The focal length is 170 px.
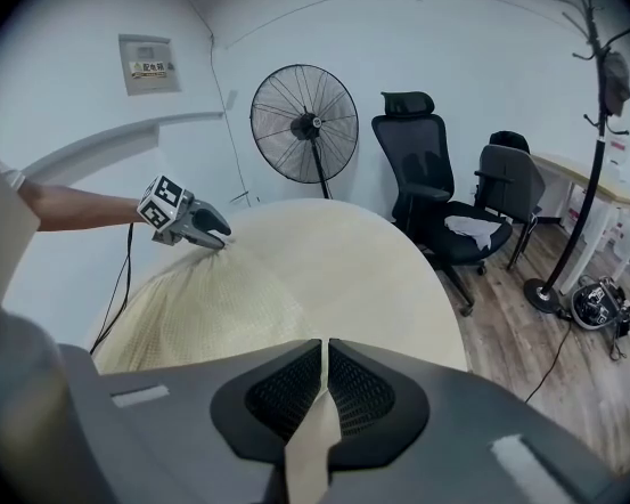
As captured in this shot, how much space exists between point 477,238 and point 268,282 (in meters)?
0.85

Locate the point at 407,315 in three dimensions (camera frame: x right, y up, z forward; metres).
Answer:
(0.089, -0.062, 0.149)

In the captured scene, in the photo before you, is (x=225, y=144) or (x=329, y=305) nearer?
(x=329, y=305)

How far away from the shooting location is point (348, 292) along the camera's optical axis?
19.6 cm

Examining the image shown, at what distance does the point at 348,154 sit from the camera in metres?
1.15

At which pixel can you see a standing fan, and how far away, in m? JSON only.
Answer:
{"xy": [303, 118], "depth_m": 0.937}

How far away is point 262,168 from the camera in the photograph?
148.5cm

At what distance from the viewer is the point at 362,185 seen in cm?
143.7

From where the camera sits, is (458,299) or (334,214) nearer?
(334,214)

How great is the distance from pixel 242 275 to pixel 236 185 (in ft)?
4.84

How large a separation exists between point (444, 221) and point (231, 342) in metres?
1.00

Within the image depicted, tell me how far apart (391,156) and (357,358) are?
994 mm

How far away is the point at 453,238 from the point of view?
0.64 m

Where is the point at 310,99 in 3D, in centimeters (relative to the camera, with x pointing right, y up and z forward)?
(-4.1, 97.2, 89.3)

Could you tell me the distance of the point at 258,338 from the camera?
0.575 ft

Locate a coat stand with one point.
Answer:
(592, 187)

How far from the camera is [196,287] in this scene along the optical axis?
292mm

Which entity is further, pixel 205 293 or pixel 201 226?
pixel 201 226

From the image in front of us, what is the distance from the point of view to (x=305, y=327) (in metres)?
0.17
